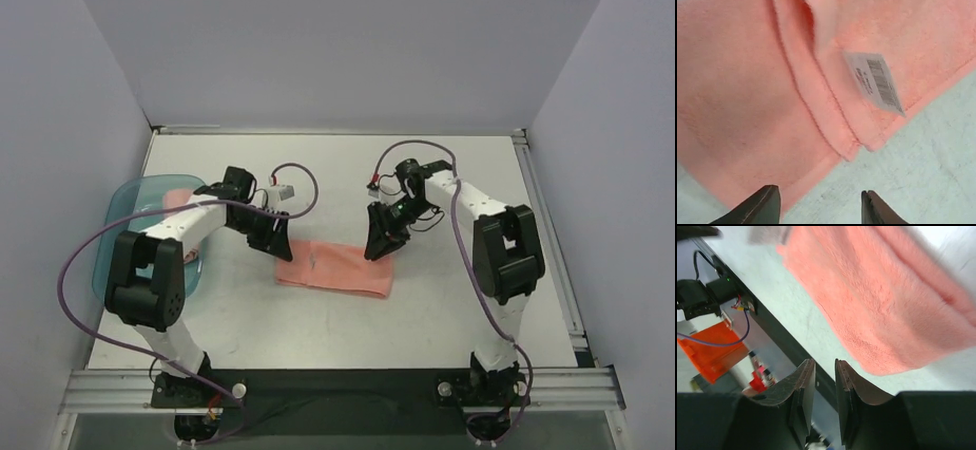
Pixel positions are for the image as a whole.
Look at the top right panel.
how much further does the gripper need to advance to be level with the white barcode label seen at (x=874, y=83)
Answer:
6.6 cm.
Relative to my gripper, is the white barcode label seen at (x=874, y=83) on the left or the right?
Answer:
Right.
